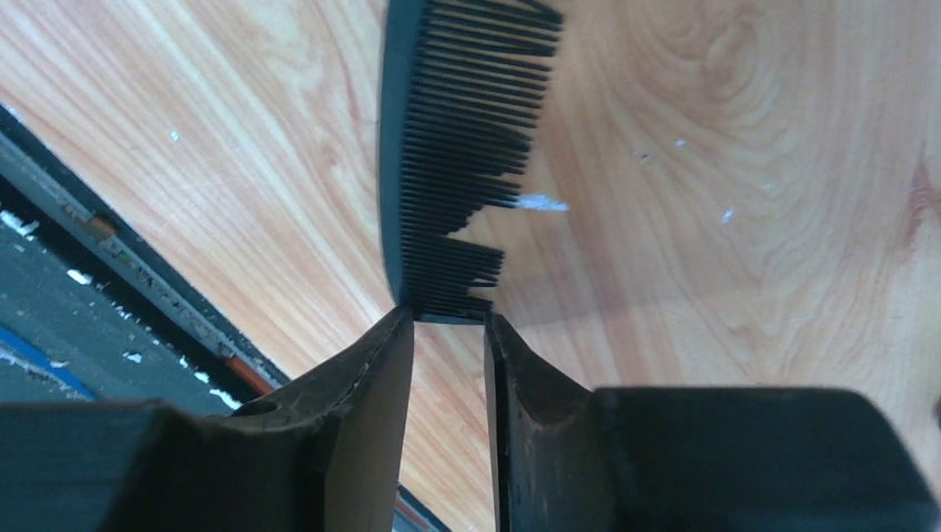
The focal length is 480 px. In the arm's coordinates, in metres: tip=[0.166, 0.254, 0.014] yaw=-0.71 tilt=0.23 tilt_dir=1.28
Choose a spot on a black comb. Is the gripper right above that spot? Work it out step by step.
Black comb: pixel (465, 82)
Where the gripper would land: (447, 317)
Gap right in the image ≈ 0.007 m
Gap up in the image ≈ 0.073 m
Image right, in the arm's axes = (cos(yaw), sin(yaw)) = (cos(-0.71), sin(-0.71)) = (0.758, -0.652)
Image up, in the arm's axes = (-sin(yaw), cos(yaw)) = (0.652, 0.758)
Move = gap right * image right + gap up * image up = 0.007 * (0.758, -0.652) + 0.073 * (0.652, 0.758) = (0.053, 0.051) m
New position = tip + move = (0.166, 0.254) + (0.053, 0.051) = (0.219, 0.305) m
Distance to move = sqrt(0.053^2 + 0.051^2) = 0.074 m
Lined up (within 0.02 m)? 0.074 >= 0.02, so no
